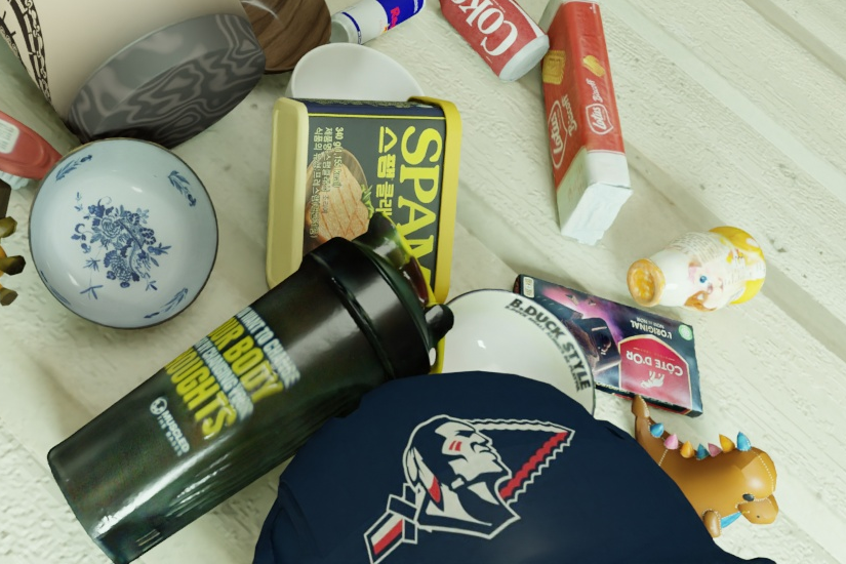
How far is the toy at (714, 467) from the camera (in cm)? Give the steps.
Endpoints: (638, 395), (735, 519)
Actual size ~ 10.3 cm
Size in pixels = sqrt((735 - 638)**2 + (519 - 395)**2) = 157 px
Focal length ~ 940 px
Distance = focal length * actual size / size in pixels = 940 * 10.3 / 157 = 61.7 cm
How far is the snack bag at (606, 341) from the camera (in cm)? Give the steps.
Endpoints: (513, 292), (694, 347)
Actual size ~ 13.8 cm
Size in pixels = sqrt((694 - 513)**2 + (347 - 292)**2) = 189 px
Distance = focal length * actual size / size in pixels = 940 * 13.8 / 189 = 68.6 cm
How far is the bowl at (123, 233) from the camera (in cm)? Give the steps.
Endpoints: (28, 233), (219, 233)
Actual size ~ 11.6 cm
Size in pixels = 219 - 28 = 191 px
Distance = focal length * actual size / size in pixels = 940 * 11.6 / 191 = 57.1 cm
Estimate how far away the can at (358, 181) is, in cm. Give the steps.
Endpoints: (436, 99), (436, 301)
Actual size ~ 13.1 cm
Size in pixels = 301 - 99 = 202 px
Distance = focal length * actual size / size in pixels = 940 * 13.1 / 202 = 61.0 cm
